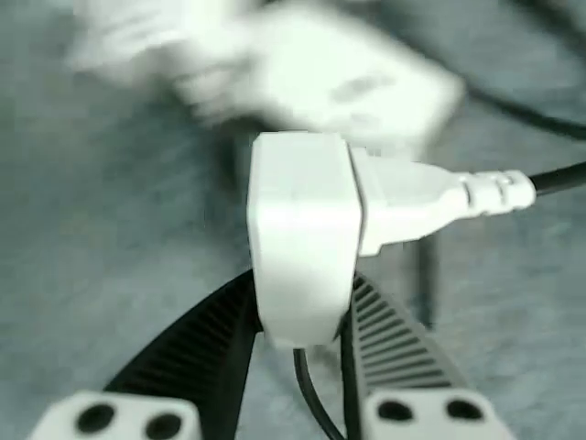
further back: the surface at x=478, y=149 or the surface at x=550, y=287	surface at x=550, y=287
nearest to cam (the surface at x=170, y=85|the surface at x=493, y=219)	surface at x=170, y=85
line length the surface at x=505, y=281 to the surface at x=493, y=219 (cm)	2.9
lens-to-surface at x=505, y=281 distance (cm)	16.2
